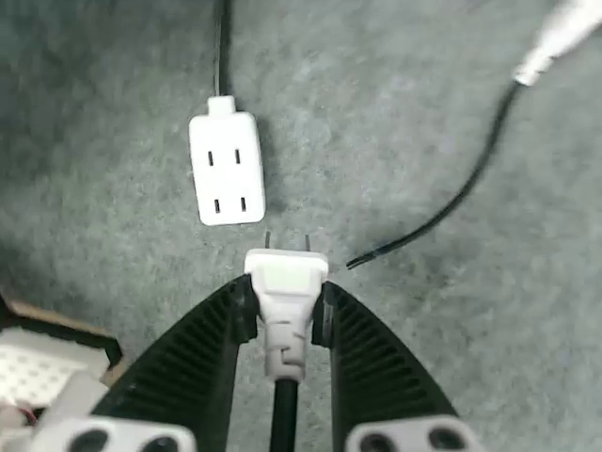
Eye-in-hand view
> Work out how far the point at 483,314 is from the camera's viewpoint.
I'd say 24.9 cm.
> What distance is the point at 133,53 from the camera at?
The point at 133,53 sits about 18.6 cm away.
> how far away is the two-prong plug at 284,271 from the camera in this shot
Roughly 12.6 cm.
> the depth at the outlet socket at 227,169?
Depth: 18.8 cm.
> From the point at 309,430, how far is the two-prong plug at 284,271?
Estimated: 19.4 cm.
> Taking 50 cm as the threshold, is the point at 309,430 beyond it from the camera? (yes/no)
no
